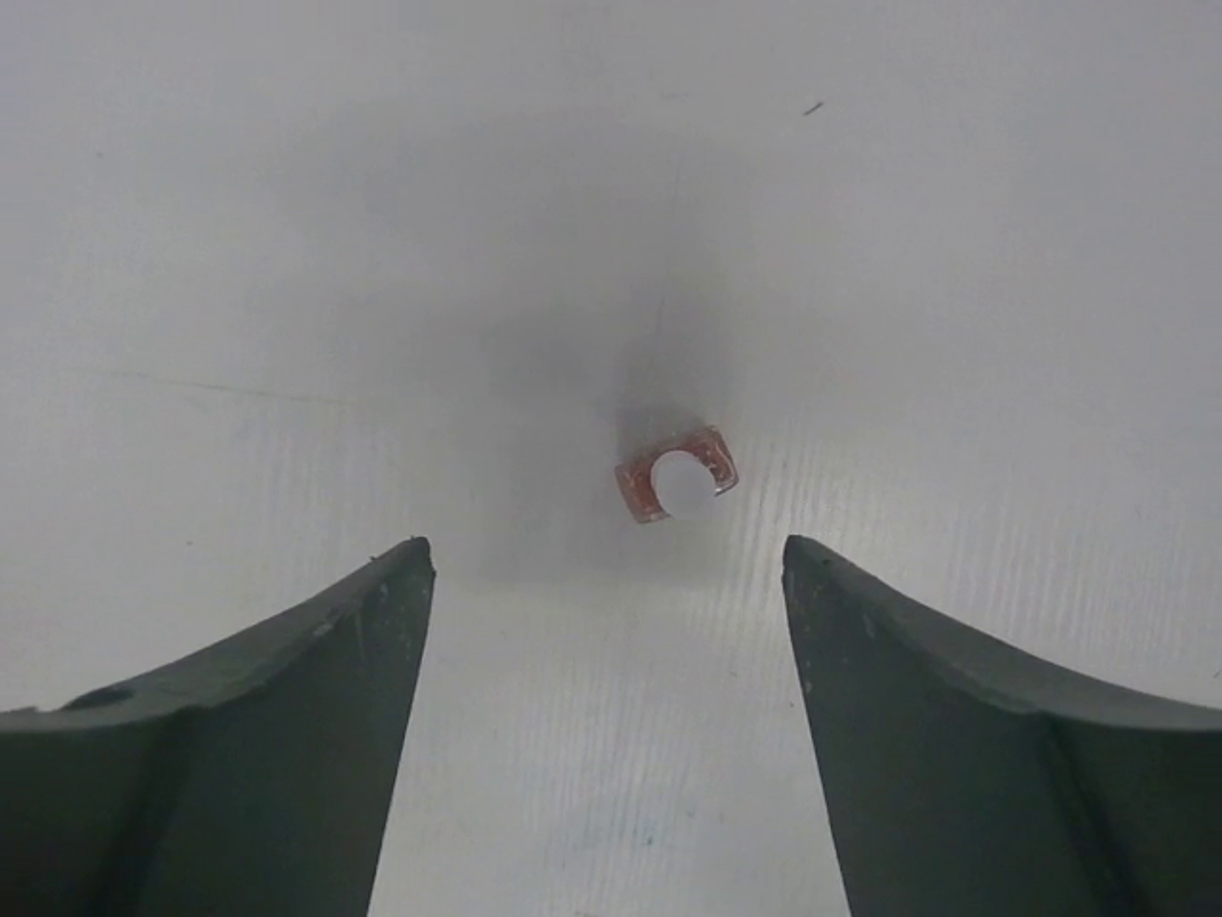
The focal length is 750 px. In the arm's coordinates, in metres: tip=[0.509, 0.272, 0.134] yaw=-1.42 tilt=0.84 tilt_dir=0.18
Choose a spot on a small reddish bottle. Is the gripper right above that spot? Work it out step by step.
Small reddish bottle: pixel (673, 482)
Spot straight below the gripper: (619, 507)
Offset right in the picture ~ 0.016 m
Offset up in the picture ~ 0.012 m
Picture right, in the arm's axes = (cos(yaw), sin(yaw)) = (cos(-1.42), sin(-1.42)) = (0.150, -0.989)
Picture up, in the arm's axes = (-sin(yaw), cos(yaw)) = (0.989, 0.150)
Move = offset right * picture right + offset up * picture up = 0.016 * (0.150, -0.989) + 0.012 * (0.989, 0.150) = (0.014, -0.014) m
New position = tip + move = (0.509, 0.272) + (0.014, -0.014) = (0.523, 0.258) m
Length of the move = sqrt(0.014**2 + (-0.014)**2) = 0.01980 m
Lined up (within 0.02 m)? 0.01980 < 0.02, so yes
